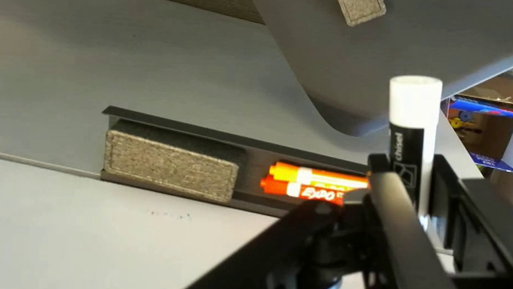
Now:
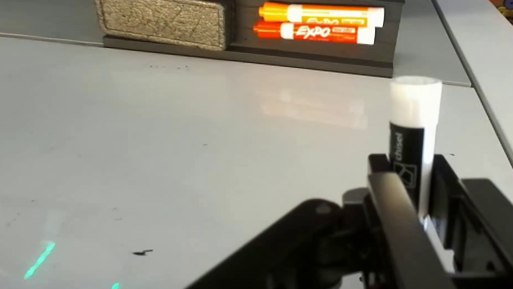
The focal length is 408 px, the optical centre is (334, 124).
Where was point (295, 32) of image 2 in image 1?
[301, 192]
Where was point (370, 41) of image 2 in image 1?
hidden
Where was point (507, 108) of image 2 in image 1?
hidden
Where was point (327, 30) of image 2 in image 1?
[331, 194]
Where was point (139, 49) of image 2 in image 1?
[138, 187]
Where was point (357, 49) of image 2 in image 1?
hidden
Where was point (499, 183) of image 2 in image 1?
out of view
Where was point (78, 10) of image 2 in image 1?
[68, 118]
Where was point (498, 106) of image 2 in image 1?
hidden
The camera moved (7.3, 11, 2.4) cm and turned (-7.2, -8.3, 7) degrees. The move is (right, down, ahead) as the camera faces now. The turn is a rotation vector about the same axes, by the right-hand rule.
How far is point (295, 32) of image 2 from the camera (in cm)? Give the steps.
In image 1: (301, 192)
Lens distortion: small
Corrected for the turn = (301, 192) rotated by (7.2, 8.3, -7) degrees = (366, 140)
Disparity in y = 140 - 32 = 108 px
Pixels from centre = 140 - 124 = 16 px
Depth = (focal length · move down - pixels from centre · move ahead) / disparity = (408 · 11 - 16 · 2.4) / 108 = (4488 - 38.4) / 108 = 4449.6 / 108 = 41.2 cm
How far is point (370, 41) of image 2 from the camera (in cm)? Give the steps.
In image 1: hidden, so can't triangulate
Depth by eye ≈ 40.8 cm
